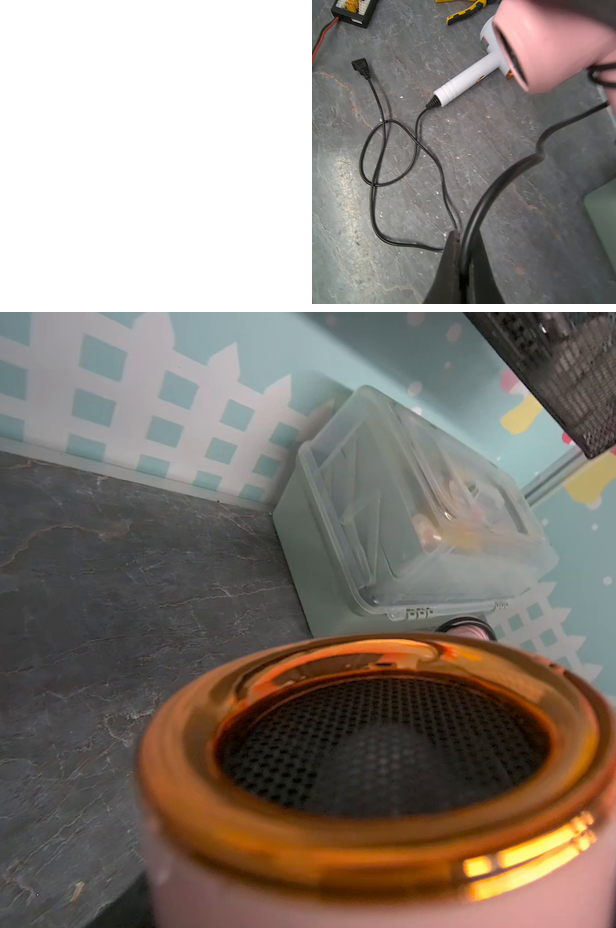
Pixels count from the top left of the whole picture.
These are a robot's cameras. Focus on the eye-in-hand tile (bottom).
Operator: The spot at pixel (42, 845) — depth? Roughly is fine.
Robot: 26cm
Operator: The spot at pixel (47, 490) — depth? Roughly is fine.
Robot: 37cm
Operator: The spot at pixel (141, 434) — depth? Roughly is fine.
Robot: 42cm
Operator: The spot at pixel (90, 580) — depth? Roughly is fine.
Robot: 35cm
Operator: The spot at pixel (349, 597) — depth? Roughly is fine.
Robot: 36cm
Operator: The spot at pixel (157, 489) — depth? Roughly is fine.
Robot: 43cm
